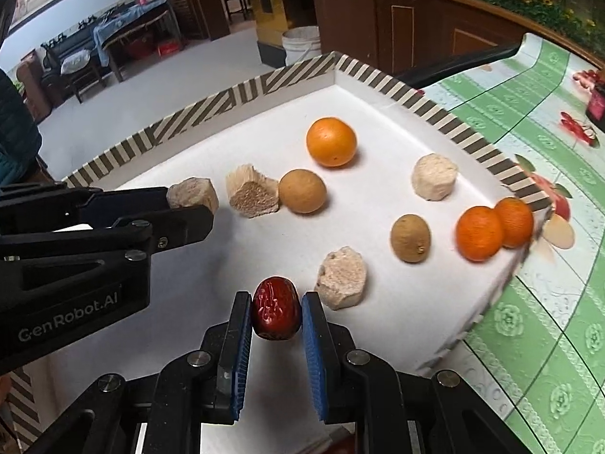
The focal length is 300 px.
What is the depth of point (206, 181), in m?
0.16
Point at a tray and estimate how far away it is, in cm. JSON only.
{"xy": [413, 318], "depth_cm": 13.5}
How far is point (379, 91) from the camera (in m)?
0.22
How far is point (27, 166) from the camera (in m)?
1.00
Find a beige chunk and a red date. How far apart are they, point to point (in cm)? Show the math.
Beige chunk: at (342, 277), depth ≈ 13.6 cm
Red date: at (276, 308), depth ≈ 11.6 cm
Difference across the image ≈ 3.3 cm
Depth difference = 13.6 - 11.6 = 2.0 cm
Straight-line distance = sqrt(difference across the image^2 + depth difference^2) = sqrt(3.3^2 + 2.0^2) = 3.9 cm
